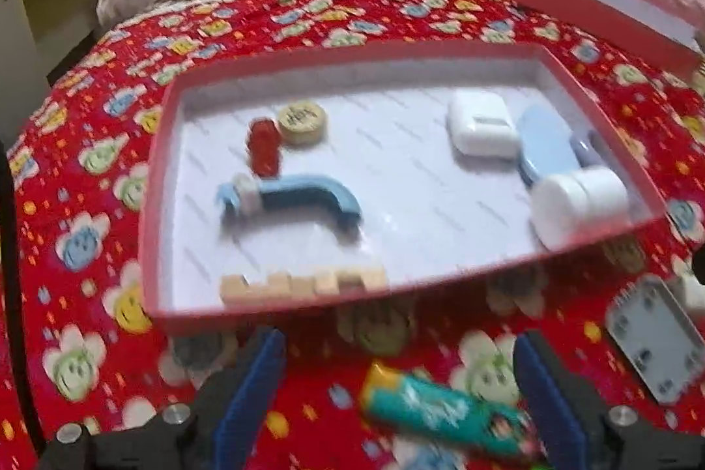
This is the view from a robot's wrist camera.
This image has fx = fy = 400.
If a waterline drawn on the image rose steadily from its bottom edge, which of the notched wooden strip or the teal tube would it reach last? The notched wooden strip.
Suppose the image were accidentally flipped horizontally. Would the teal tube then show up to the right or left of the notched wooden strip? Left.
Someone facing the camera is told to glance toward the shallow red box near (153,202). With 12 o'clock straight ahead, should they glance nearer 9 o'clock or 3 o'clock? 3 o'clock.
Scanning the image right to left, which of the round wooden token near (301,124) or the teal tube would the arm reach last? The round wooden token.
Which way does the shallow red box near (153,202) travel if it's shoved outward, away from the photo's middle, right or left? Left.
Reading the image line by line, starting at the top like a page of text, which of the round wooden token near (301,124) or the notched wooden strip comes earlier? The round wooden token.
